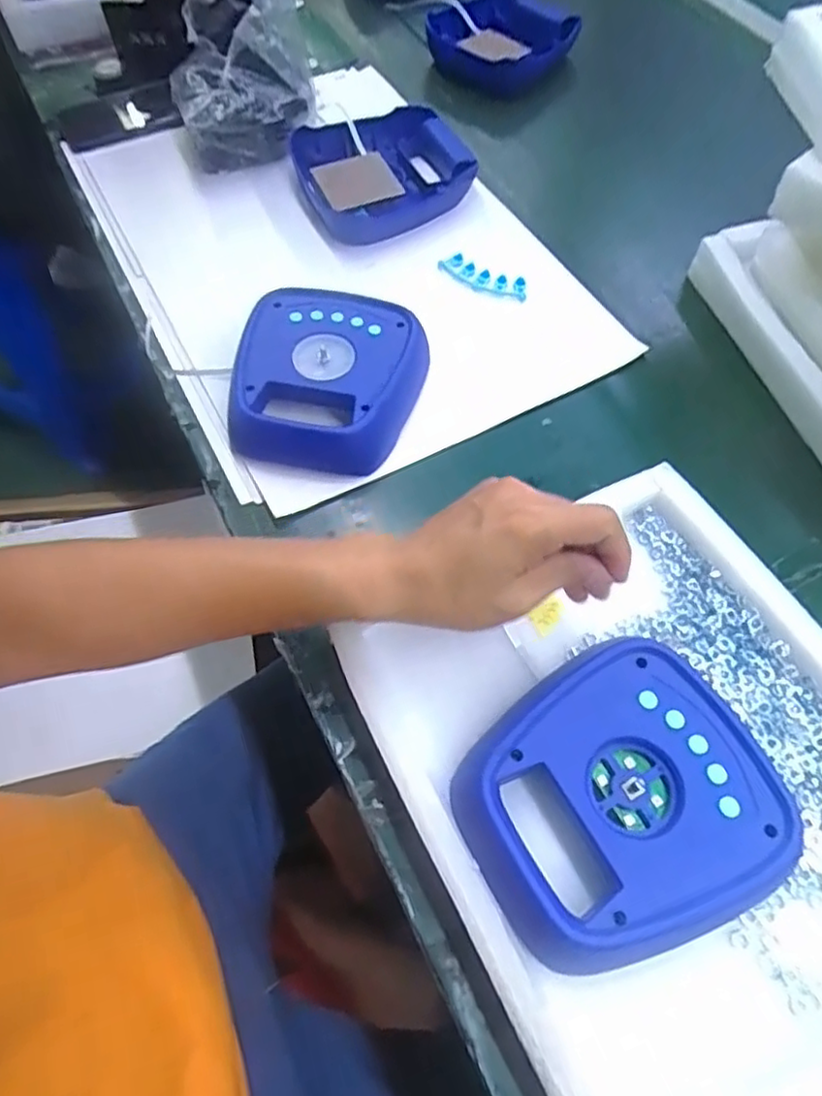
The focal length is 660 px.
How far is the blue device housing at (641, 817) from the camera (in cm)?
39.2
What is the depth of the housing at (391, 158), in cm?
72.3
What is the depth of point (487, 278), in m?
0.654
